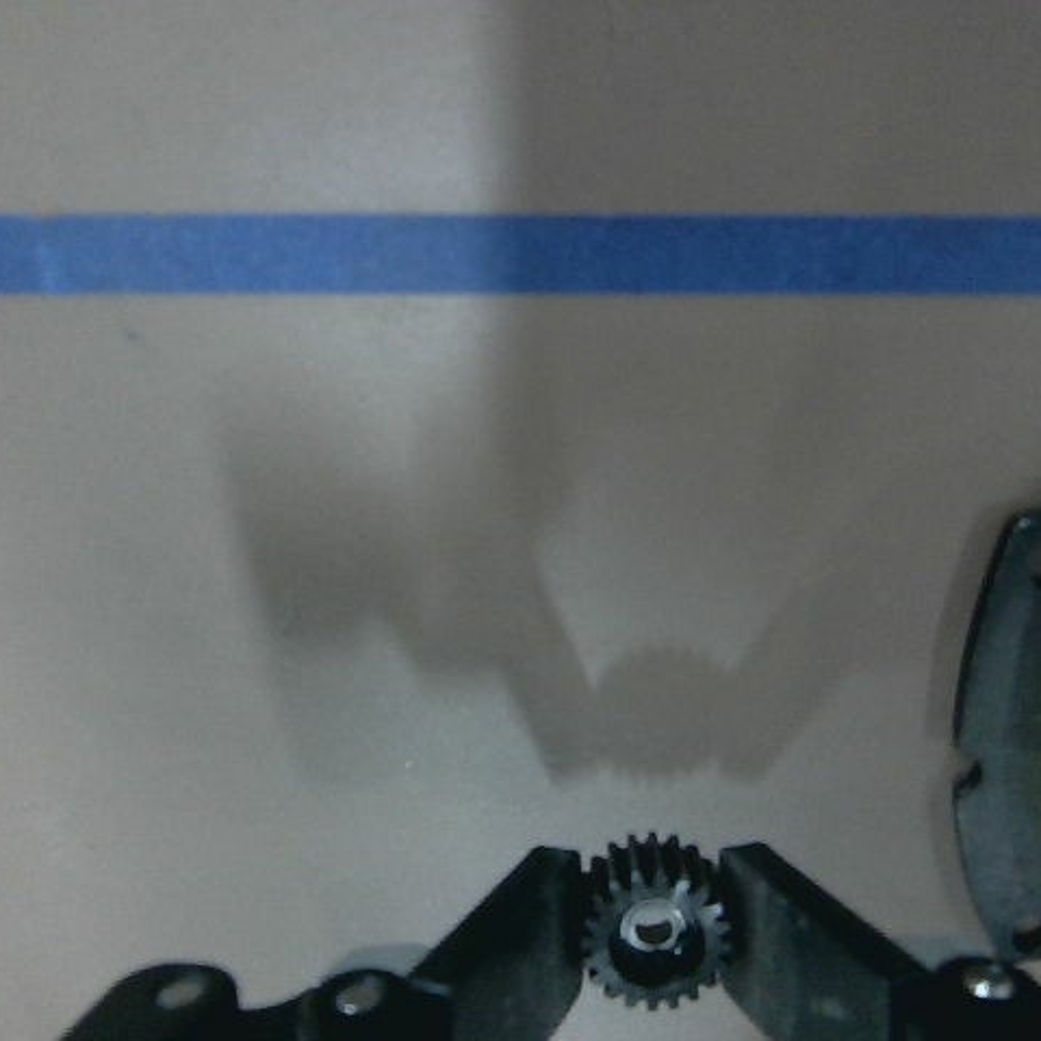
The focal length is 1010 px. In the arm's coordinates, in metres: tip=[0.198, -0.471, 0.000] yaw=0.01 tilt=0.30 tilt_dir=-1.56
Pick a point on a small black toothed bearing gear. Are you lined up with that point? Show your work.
Small black toothed bearing gear: at (656, 927)
Going straight down, the gripper lands at: (640, 837)
Error right in the picture ~ 0.000 m
Error up in the picture ~ 0.010 m, after correcting for the viewing angle (in raw pixels, the point is below the landing spot)
Picture right, in the arm's axes = (cos(yaw), sin(yaw)) = (cos(0.01), sin(0.01)) = (1.000, 0.010)
Picture up, in the arm's axes = (-sin(yaw), cos(yaw)) = (-0.010, 1.000)
Move = error right * picture right + error up * picture up = 0.000 * (1.000, 0.010) + 0.010 * (-0.010, 1.000) = (0.000, 0.010) m
Goal = tip + move = (0.198, -0.471) + (0.000, 0.010) = (0.198, -0.461) m
Distance to move = sqrt(0.000**2 + 0.010**2) = 0.010 m
Lined up (within 0.02 m)? 0.010 < 0.02, so yes
